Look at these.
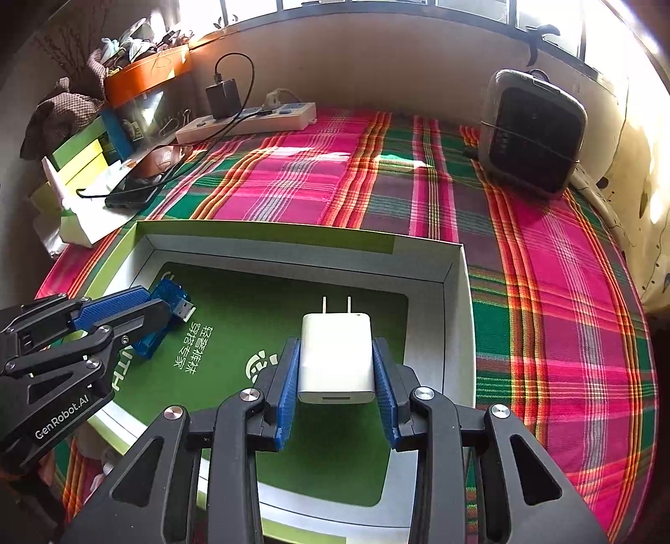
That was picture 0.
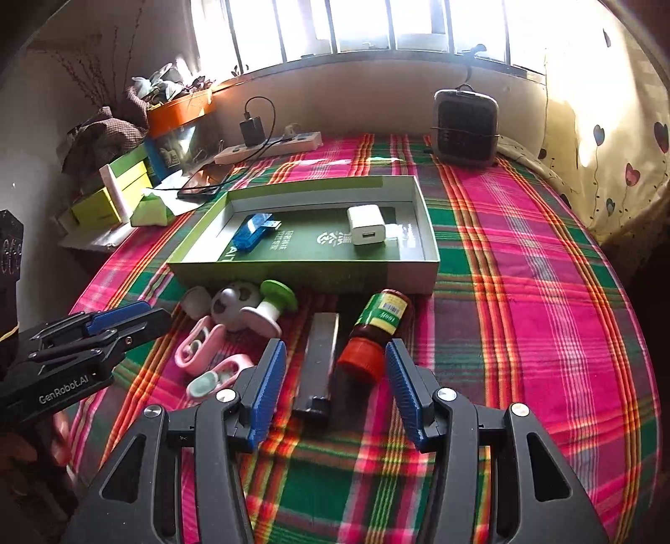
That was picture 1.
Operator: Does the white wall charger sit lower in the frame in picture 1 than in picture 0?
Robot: No.
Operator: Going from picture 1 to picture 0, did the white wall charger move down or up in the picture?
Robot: Down.
